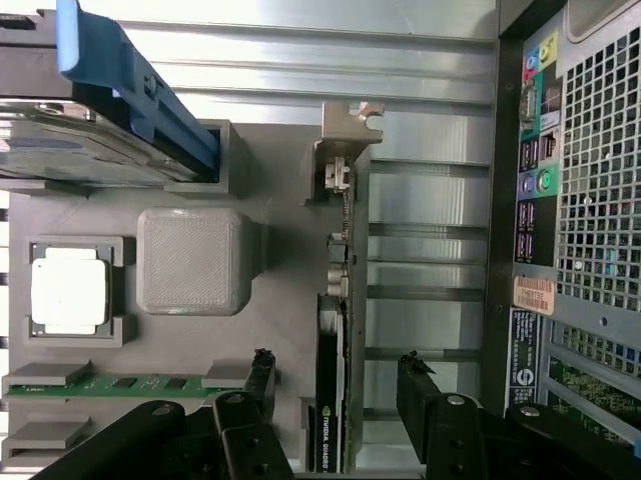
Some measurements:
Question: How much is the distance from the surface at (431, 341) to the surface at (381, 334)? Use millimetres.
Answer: 33

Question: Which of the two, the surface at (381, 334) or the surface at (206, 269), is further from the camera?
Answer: surface at (381, 334)

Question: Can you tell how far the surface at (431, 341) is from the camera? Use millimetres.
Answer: 254

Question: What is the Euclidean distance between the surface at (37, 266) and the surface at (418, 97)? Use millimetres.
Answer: 249

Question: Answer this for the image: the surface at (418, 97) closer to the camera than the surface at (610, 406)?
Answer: No

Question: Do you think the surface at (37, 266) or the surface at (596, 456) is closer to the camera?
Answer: surface at (596, 456)

